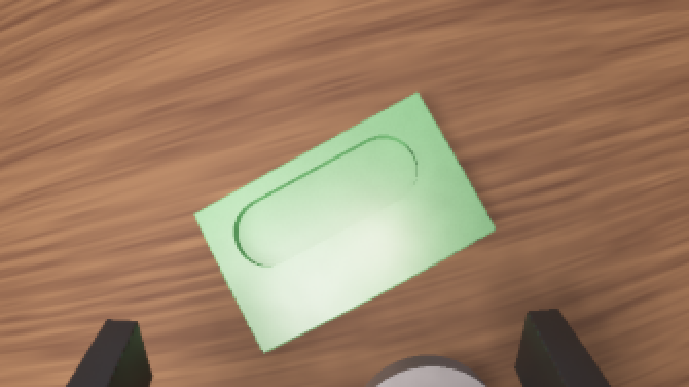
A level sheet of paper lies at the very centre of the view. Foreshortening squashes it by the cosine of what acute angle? 7°.
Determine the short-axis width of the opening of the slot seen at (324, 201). 23 mm.
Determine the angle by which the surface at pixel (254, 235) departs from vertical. 90°.
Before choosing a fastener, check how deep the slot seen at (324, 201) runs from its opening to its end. 6 mm.
